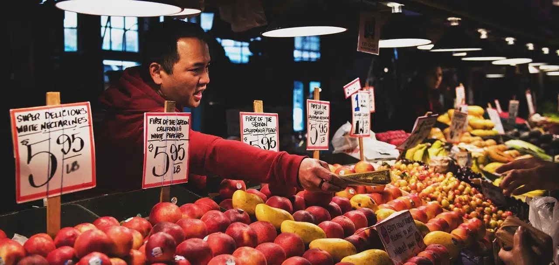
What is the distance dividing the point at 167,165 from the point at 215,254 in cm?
51

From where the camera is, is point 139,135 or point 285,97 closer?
point 139,135

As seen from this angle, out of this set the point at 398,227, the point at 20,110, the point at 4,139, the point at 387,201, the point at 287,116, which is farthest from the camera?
the point at 287,116

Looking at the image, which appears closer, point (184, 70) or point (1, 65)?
point (184, 70)

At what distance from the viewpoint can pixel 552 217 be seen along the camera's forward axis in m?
3.06

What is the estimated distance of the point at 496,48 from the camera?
19.0 ft

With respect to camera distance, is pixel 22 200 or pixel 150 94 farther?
pixel 150 94

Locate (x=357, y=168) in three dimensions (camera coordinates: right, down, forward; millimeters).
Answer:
(547, 251, 3379)

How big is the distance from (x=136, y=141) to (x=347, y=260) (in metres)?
1.26

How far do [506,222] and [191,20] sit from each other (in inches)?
230

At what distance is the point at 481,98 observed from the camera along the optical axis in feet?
35.1

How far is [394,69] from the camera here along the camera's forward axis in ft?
27.7

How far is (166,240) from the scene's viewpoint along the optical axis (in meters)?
1.68

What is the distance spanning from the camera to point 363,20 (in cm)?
354

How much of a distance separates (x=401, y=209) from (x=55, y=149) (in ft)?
6.67

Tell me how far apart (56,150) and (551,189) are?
2652 millimetres

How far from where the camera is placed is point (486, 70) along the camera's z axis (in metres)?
9.32

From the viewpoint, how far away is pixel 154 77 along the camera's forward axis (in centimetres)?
272

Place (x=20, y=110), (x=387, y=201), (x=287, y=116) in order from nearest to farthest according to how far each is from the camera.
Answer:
(x=20, y=110)
(x=387, y=201)
(x=287, y=116)

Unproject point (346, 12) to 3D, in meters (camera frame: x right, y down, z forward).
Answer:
(0.43, -0.76, 3.04)

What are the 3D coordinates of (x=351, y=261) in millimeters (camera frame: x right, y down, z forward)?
(312, 557, 2080)

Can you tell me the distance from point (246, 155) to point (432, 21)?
2.66m

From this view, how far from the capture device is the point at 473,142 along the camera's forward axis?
6.25 meters
